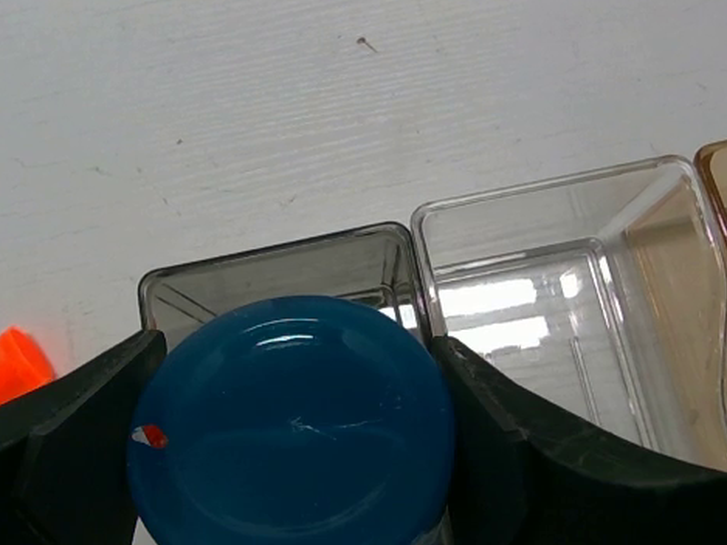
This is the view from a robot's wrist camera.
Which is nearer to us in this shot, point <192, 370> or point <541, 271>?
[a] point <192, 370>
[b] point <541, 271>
a
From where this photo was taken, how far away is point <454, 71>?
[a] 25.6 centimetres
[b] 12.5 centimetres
a
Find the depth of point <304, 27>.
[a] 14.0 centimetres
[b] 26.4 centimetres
b
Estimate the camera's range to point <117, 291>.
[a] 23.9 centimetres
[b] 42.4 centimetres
a
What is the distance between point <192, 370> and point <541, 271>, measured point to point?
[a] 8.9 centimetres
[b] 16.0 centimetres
b
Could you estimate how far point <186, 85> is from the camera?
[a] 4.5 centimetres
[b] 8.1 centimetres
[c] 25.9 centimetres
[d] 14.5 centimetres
c
